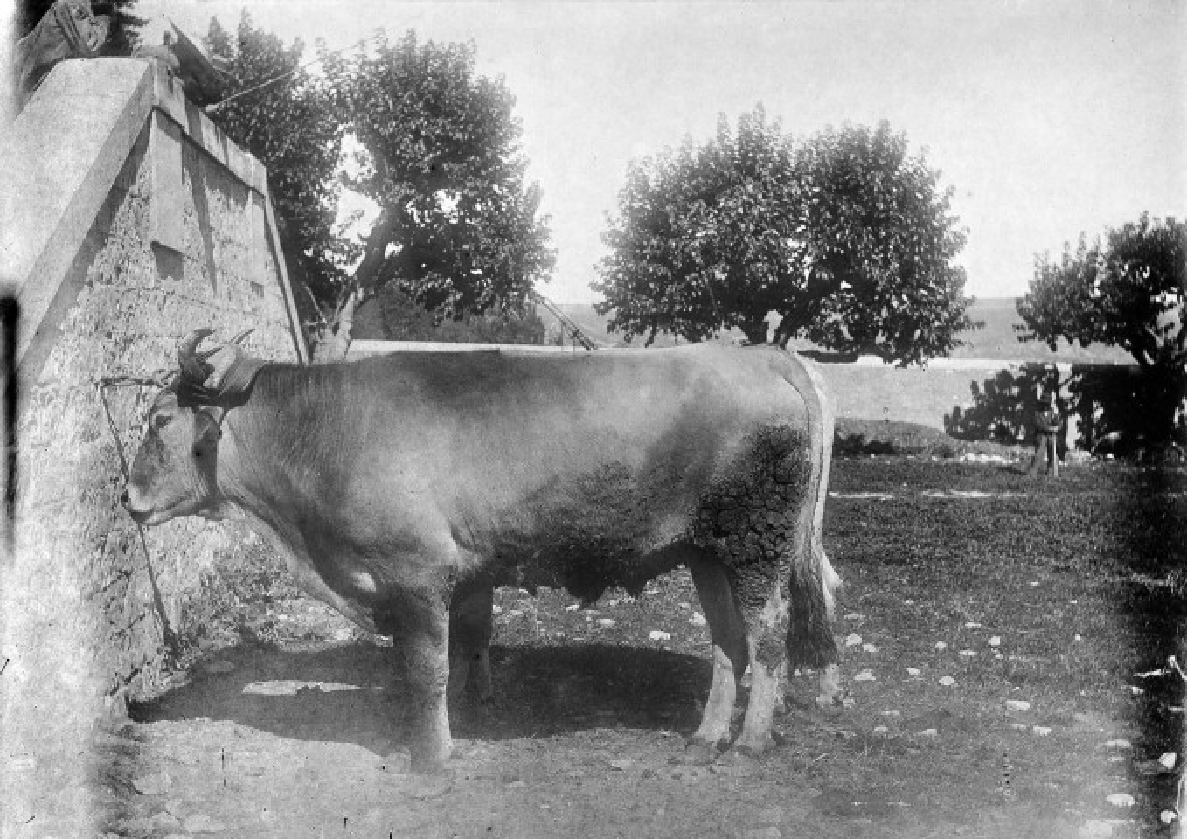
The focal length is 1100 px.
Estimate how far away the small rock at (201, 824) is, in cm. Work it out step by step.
Edges: (182, 824), (224, 824)
True size: about 18.9 cm
Size in pixels = 224 - 182 = 42 px
Depth = focal length * true size / size in pixels = 1100 * 18.9 / 42 = 495.0 cm
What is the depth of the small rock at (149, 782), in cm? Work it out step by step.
Edges: (133, 784), (170, 781)
True size: about 17.7 cm
Size in pixels = sqrt((170 - 133)^2 + (784 - 781)^2) = 37 px
Depth = focal length * true size / size in pixels = 1100 * 17.7 / 37 = 526.2 cm
